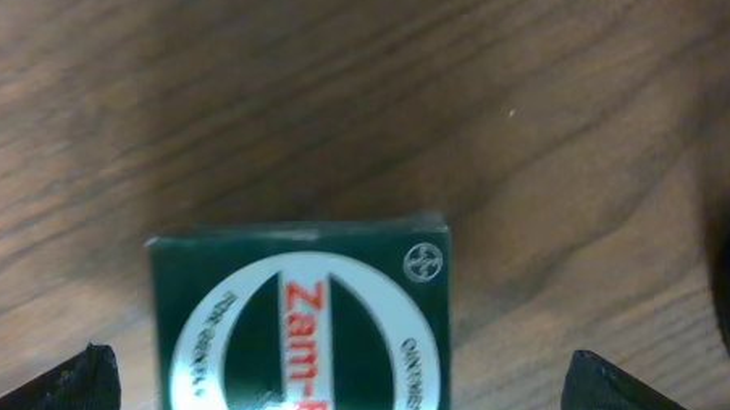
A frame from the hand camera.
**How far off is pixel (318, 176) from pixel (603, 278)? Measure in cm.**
7.8 cm

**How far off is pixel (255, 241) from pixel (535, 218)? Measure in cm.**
7.2 cm

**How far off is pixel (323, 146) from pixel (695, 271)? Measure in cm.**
10.1 cm

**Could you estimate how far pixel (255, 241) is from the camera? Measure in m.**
0.108 m

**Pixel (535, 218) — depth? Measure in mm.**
136 mm

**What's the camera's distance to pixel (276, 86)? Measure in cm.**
13.1 cm

